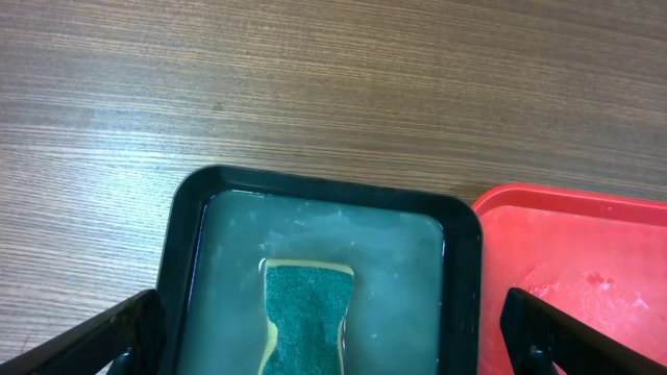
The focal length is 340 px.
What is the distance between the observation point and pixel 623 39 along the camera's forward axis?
295 mm

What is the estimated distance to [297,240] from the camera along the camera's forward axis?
0.235 m

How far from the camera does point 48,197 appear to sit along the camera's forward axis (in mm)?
228

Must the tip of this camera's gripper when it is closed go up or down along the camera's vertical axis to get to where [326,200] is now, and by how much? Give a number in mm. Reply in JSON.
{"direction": "up", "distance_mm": 25}

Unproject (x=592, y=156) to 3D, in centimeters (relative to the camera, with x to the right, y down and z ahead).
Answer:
(21.0, -2.6, 27.2)

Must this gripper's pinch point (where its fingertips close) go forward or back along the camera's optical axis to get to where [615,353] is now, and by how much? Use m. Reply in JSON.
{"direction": "back", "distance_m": 0.035}

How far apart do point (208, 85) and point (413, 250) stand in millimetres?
194

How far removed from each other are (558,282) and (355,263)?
5.99 inches

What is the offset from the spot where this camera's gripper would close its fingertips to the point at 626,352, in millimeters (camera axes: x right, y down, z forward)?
(54, -4, -34)

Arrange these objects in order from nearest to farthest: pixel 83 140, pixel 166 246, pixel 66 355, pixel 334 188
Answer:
pixel 66 355 < pixel 166 246 < pixel 334 188 < pixel 83 140

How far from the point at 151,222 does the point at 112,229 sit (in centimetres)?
2.6

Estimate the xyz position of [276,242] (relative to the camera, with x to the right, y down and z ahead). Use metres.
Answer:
(-0.040, 0.037, 0.234)

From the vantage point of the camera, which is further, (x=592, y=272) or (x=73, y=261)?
(x=592, y=272)

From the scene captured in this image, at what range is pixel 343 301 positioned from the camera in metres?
0.203

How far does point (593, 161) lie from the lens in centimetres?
27.2

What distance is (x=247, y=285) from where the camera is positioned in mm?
227

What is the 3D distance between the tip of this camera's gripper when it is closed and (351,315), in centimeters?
14.5

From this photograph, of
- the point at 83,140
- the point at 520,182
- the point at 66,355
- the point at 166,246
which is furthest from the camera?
the point at 520,182

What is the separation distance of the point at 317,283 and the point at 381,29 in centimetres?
20.6

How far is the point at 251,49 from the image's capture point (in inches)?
10.31

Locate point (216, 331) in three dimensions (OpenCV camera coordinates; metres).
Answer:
(-0.077, 0.094, 0.219)

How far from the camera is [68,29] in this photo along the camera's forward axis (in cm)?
25.1

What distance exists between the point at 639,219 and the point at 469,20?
20.8 cm

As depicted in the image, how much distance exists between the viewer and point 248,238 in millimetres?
232

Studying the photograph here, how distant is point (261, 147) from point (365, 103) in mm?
87

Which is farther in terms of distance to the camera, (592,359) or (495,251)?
(495,251)

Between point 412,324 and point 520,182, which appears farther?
point 520,182
